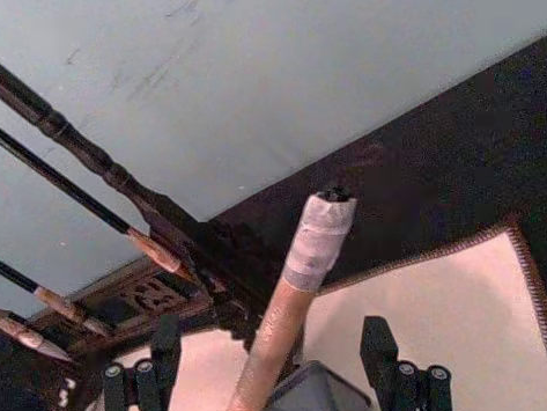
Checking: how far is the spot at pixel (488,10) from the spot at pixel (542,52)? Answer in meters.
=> Roughly 0.046 meters.
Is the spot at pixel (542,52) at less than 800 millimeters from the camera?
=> Yes.
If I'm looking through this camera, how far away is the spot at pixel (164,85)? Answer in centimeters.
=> Roughly 39.9 centimeters.
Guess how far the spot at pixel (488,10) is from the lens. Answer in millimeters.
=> Roughly 319 millimeters.
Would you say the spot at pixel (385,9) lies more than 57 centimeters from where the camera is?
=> No.
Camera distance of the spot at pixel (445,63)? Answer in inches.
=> Roughly 13.8 inches.
